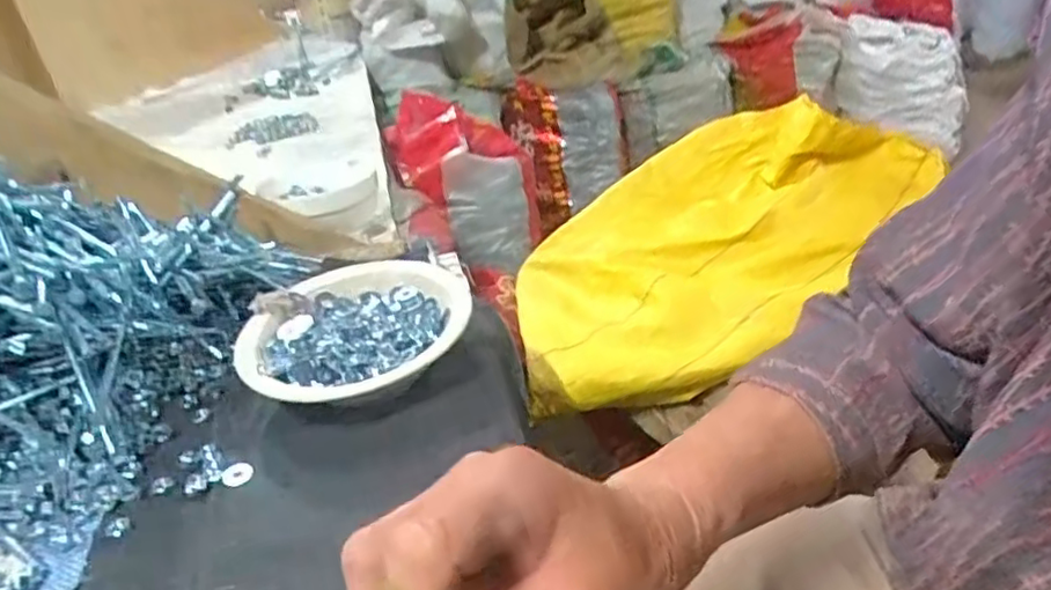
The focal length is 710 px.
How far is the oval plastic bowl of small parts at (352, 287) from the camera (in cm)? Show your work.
Edges: (235, 369), (473, 301)
Real size: about 19.1 cm
Size in the image = sqrt((473 - 235)^2 + (369 - 301)^2) = 248 px
Depth = focal length * real size / size in the image = 710 * 19.1 / 248 = 54.7 cm
